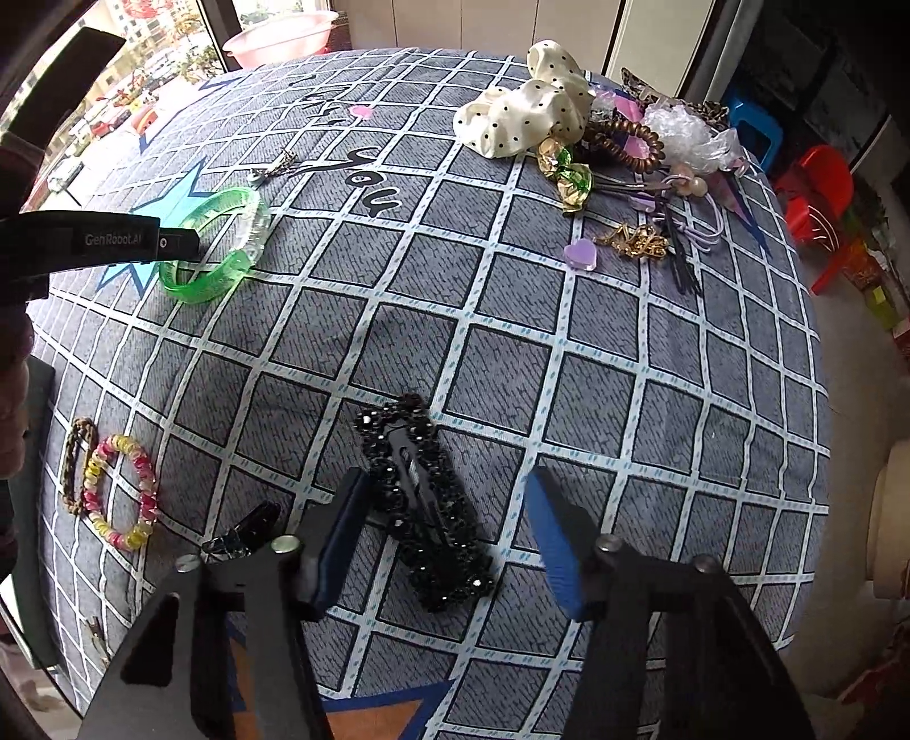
1. What's the grasp width for the black beaded hair clip located at x=418, y=486? (in meters) Number only.
0.029
2. distance camera the black beaded hair clip located at x=418, y=486
(in meters) Number only.
0.124
